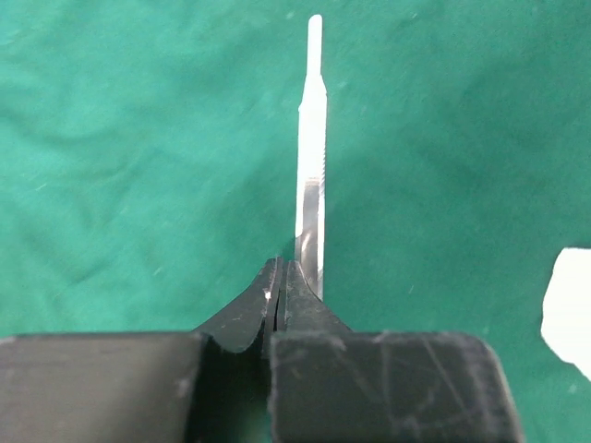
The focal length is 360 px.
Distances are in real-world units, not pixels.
How far is it from the spot at (x=141, y=31) over to the spot at (x=41, y=49)? Reply in plain English. -> It comes to 1.7 inches.
What's the as-the-crow-flies distance from the spot at (x=282, y=41) to the spot at (x=526, y=413)? Reply in plain English. -> About 7.7 inches, straight-line.
Depth of the spot at (x=282, y=41) from the viewer? Reply in plain English. -> Maybe 5.6 inches.
At what distance from the camera does the spot at (x=111, y=28) appear? Reply in plain English. -> The spot at (x=111, y=28) sits about 5.7 inches away.
how far away is the spot at (x=507, y=222) from the spot at (x=534, y=122)
Reply in plain English. -> approx 1.6 inches
